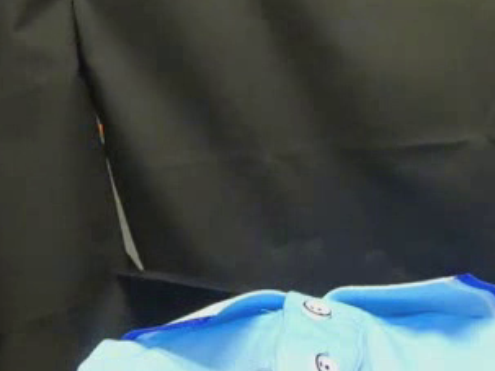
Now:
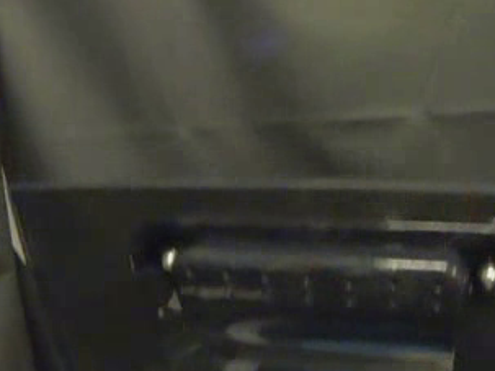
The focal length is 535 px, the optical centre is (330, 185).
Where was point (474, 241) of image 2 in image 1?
moved
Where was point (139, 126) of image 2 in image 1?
[232, 152]
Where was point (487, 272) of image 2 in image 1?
moved
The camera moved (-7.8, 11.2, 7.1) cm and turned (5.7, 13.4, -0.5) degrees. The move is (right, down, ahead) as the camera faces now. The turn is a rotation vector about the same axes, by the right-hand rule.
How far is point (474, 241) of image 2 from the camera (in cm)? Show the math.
In image 1: it moved, so can't triangulate
Estimated depth: about 22.9 cm
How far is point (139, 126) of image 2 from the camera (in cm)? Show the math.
In image 1: (232, 152)
Lens distortion: too large to triangulate
Estimated depth: about 70.2 cm
